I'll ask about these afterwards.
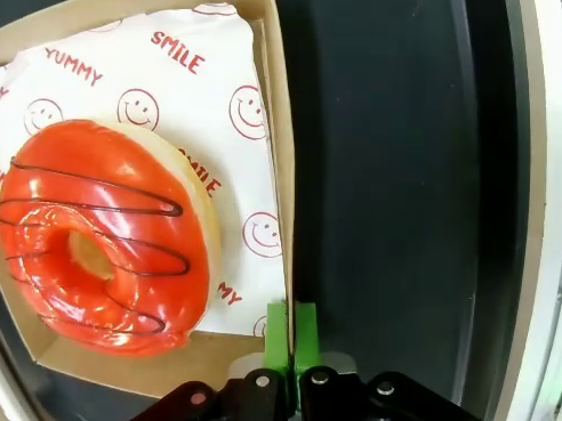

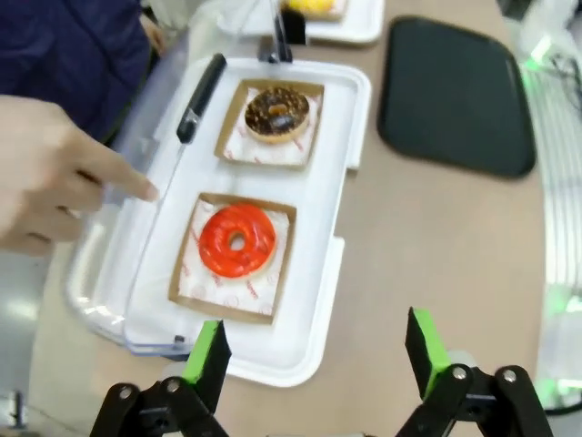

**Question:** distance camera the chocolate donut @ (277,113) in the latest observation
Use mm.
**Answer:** 443

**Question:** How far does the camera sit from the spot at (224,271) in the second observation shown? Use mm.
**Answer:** 368

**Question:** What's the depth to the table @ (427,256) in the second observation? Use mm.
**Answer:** 388

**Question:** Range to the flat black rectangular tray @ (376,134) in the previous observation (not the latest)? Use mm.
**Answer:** 130

